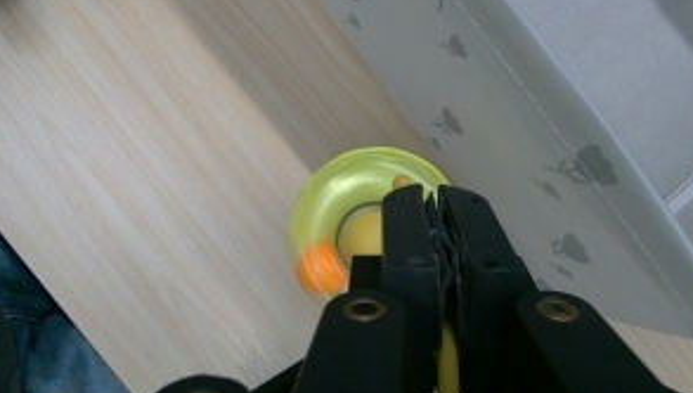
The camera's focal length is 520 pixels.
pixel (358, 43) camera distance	0.359 m
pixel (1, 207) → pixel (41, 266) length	0.048 m
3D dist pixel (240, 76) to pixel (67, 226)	0.157 m
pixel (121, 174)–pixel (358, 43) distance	0.188 m
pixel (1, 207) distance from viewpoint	0.365 m
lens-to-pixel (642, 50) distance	0.383 m
